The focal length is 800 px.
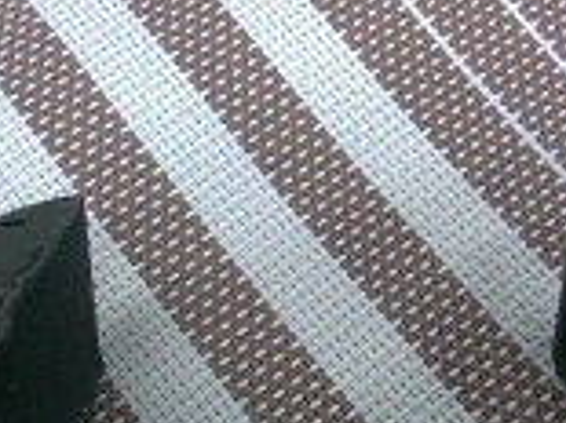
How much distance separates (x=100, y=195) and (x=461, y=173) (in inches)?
2.58

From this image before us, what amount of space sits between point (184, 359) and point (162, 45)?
0.063m

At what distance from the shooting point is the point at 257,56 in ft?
0.512

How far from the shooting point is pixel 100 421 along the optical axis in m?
0.125

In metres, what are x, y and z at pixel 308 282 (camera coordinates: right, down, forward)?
(0.004, 0.012, 0.137)

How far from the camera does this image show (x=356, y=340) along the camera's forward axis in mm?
132

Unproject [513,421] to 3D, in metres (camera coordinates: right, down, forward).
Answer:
(0.037, 0.034, 0.126)

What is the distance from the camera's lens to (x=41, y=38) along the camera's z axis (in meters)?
0.157

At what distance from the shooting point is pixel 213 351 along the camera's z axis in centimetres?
13.1

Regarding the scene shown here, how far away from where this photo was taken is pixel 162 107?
0.495 feet

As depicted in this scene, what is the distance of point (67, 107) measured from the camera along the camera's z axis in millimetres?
151

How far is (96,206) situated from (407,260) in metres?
0.056

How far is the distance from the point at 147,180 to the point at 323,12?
0.049 meters

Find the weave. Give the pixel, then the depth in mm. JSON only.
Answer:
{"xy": [334, 129], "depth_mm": 150}

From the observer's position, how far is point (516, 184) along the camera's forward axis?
0.477ft
